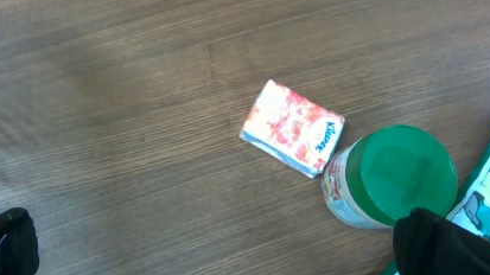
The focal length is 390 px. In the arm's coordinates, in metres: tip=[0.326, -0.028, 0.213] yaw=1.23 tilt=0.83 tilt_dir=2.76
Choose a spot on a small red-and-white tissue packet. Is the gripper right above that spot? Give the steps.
Small red-and-white tissue packet: pixel (290, 127)
Spot straight below the gripper: (206, 238)
Offset right in the image: about 0.066 m
Offset up in the image: about 0.086 m
Image right, in the arm's axes = (cos(yaw), sin(yaw)) = (cos(1.23), sin(1.23)) = (0.334, 0.942)
Image up, in the arm's axes = (-sin(yaw), cos(yaw)) = (-0.942, 0.334)
Move = offset right * image right + offset up * image up = 0.066 * (0.334, 0.942) + 0.086 * (-0.942, 0.334) = (-0.059, 0.091) m
Goal = tip + move = (0.326, -0.028) + (-0.059, 0.091) = (0.267, 0.063) m
Length of the move = sqrt((-0.059)^2 + 0.091^2) = 0.108 m
Lined up (within 0.02 m)? 0.108 >= 0.02, so no
